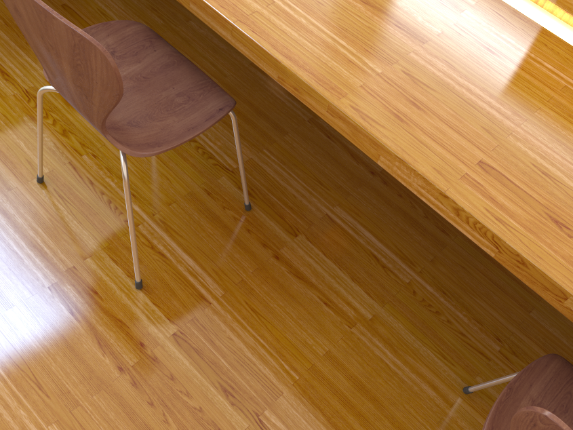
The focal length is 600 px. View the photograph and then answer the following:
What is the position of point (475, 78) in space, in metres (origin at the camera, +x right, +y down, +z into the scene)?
(0.35, -0.25, 1.12)

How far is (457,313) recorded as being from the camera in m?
1.53

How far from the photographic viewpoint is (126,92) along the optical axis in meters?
1.29

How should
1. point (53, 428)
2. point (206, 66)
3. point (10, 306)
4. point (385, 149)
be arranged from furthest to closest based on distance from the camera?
1. point (206, 66)
2. point (10, 306)
3. point (53, 428)
4. point (385, 149)

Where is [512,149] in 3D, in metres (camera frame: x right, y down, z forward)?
(0.38, -0.11, 1.03)

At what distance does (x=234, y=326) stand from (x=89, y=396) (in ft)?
1.16

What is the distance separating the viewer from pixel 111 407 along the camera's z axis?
4.17 ft

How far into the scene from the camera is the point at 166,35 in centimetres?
197

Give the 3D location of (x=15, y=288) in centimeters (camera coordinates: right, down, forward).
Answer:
(-63, 17, 139)

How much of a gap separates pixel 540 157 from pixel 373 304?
2.03ft

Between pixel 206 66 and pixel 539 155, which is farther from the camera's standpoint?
pixel 206 66

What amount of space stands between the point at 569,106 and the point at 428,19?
12.5 inches

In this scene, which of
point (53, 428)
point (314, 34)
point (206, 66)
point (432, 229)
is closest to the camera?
point (314, 34)

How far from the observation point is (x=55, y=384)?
1.28 m

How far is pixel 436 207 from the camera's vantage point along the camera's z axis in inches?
38.6

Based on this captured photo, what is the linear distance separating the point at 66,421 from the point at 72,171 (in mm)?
664

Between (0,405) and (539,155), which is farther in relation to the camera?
(0,405)

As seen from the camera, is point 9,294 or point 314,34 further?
point 9,294

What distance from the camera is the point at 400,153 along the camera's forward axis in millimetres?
982

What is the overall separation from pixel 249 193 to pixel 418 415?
2.35ft

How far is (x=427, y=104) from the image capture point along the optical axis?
3.47 ft

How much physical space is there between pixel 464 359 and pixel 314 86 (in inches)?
31.6

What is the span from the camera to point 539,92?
1.12m
